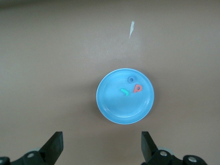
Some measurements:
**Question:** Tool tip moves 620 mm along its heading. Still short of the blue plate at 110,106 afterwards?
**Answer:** no

